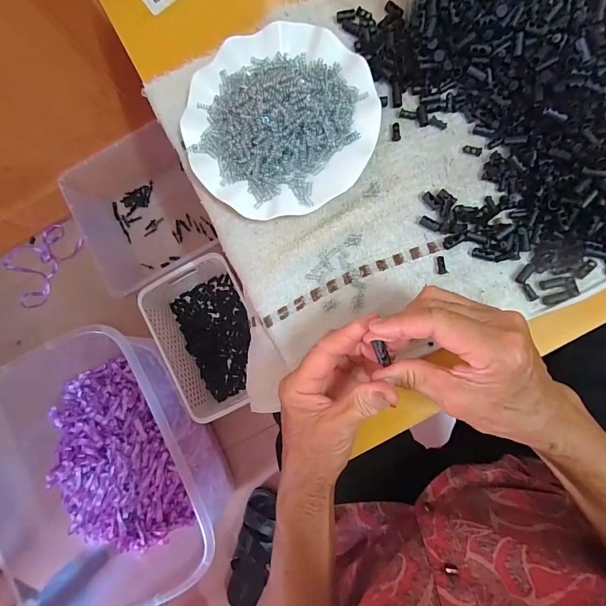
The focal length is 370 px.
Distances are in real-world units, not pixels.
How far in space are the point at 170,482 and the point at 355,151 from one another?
72.5 centimetres

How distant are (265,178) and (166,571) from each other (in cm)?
79.4

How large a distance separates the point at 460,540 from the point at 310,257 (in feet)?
0.881

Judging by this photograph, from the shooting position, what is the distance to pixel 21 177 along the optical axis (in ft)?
2.767

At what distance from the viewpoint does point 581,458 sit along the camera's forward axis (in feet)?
0.794

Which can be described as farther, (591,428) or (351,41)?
(351,41)

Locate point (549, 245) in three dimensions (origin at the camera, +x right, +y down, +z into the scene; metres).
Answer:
(0.221, -0.052, 0.330)

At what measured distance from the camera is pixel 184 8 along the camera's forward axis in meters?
0.404

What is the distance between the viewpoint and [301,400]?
279 mm

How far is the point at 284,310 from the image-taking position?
356 mm

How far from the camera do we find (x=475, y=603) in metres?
0.256

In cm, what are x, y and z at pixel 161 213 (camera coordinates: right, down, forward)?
(-34.0, -21.6, 88.7)

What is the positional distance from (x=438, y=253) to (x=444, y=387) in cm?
15.0

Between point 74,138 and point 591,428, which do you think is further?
point 74,138

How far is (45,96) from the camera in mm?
790

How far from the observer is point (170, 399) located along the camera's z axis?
2.589 ft

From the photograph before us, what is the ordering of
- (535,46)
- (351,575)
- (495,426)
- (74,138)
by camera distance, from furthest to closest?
(74,138), (351,575), (535,46), (495,426)

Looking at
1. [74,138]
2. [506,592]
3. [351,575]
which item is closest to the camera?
[506,592]

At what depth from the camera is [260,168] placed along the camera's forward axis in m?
0.348

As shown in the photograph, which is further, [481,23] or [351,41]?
[351,41]

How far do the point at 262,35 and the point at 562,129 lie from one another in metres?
0.289

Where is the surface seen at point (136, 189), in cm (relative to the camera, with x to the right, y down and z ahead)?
(-40.4, -27.7, 89.7)

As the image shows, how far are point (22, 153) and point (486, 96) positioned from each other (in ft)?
3.091
